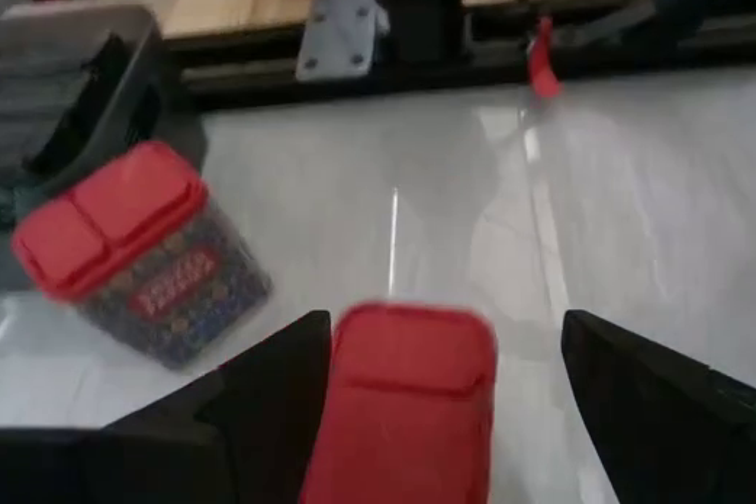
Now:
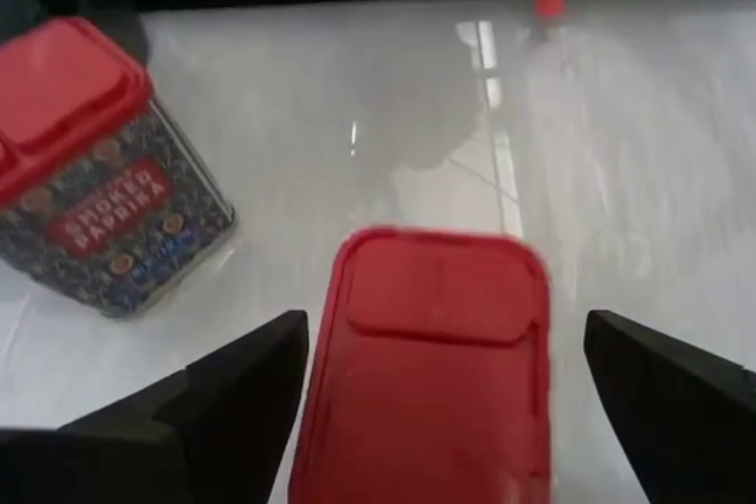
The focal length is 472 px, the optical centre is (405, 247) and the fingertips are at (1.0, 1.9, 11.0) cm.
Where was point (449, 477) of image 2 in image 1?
[407, 494]
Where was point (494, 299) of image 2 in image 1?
[450, 359]
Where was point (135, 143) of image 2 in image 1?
[195, 233]
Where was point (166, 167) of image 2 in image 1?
[216, 250]
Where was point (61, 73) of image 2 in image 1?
[143, 186]
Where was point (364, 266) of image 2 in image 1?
[354, 333]
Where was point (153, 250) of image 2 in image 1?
[204, 314]
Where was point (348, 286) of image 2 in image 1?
[343, 348]
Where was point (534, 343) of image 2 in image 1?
[481, 392]
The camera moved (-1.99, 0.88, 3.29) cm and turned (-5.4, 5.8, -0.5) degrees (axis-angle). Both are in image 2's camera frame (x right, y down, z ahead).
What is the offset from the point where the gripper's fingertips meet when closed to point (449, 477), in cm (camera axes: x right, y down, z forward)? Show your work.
Match in image 1: (407, 494)
Lens distortion: small
Without the rotation = (407, 494) rotated by (5.4, -5.8, 0.5) degrees = (358, 441)
Parallax in x = 358 - 449 = -91 px
Pixels from centre = 358 - 405 = -47 px
Depth = (focal length · move right - pixels from centre · move ahead) / parallax = (472 · (-1.99) - (-47) · 3.29) / (-91) = (-939.28 - (-154.63)) / (-91) = -784.65 / (-91) = 8.6 cm
Right of the camera = (x - centre x) · depth / focal length = (449 - 405) · 8.6 / 472 = 0.8 cm
Down from the camera = (y - centre y) · depth / focal length = (477 - 247) · 8.6 / 472 = 4.2 cm
From the fingertips = (right, down, depth) - fingertips = (0.8, 4.2, 8.6) - (1.0, 1.9, 11.0) = (-0.2, 2.3, -2.4) cm
If I closed now, would that point be between the fingertips? maybe
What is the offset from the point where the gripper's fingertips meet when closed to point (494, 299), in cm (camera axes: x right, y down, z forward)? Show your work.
Match in image 1: (450, 359)
Lens distortion: small
Without the rotation = (450, 359) rotated by (5.4, -5.8, 0.5) degrees = (401, 313)
Parallax in x = 401 - 494 = -93 px
Pixels from centre = 401 - 405 = -4 px
Depth = (focal length · move right - pixels from centre · move ahead) / parallax = (472 · (-1.99) - (-4) · 3.29) / (-93) = (-939.28 - (-13.16)) / (-93) = -926.12 / (-93) = 10.0 cm
Right of the camera = (x - centre x) · depth / focal length = (494 - 405) · 10.0 / 472 = 1.9 cm
Down from the camera = (y - centre y) · depth / focal length = (299 - 247) · 10.0 / 472 = 1.1 cm
From the fingertips = (right, down, depth) - fingertips = (1.9, 1.1, 10.0) - (1.0, 1.9, 11.0) = (0.9, -0.8, -1.0) cm
If I closed now, would that point be between the fingertips? maybe
